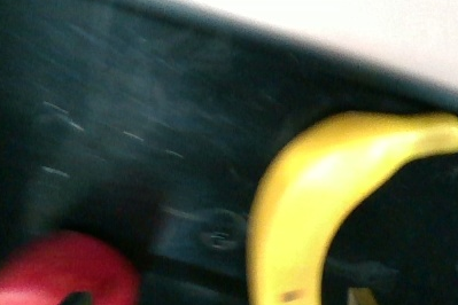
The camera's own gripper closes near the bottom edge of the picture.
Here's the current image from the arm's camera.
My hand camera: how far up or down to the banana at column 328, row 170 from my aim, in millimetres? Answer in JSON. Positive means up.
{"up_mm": 43}
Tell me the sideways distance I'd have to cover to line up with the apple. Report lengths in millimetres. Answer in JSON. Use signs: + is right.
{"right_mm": -90}
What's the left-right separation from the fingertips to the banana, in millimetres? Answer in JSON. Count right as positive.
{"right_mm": 44}
